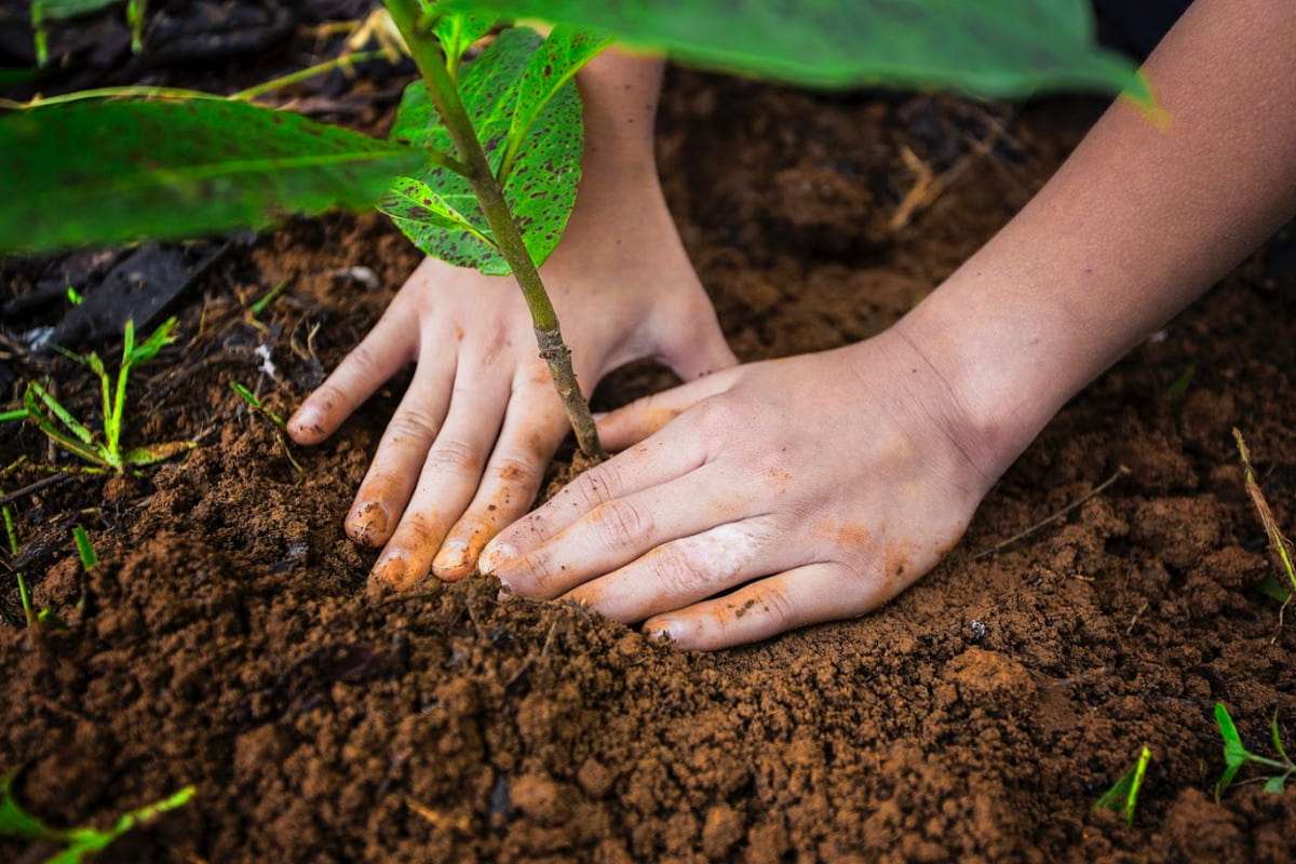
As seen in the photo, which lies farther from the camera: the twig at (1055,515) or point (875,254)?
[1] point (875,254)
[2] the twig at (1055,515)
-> [1]
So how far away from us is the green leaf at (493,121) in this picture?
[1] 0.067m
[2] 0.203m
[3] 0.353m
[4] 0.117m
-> [3]
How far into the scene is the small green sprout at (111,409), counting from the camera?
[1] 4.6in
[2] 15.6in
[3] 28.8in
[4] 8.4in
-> [2]
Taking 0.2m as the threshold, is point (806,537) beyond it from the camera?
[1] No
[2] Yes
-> [2]
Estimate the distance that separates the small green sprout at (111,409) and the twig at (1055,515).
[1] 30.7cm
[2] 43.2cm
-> [1]
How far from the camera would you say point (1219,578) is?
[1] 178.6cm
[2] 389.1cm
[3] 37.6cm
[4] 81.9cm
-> [3]
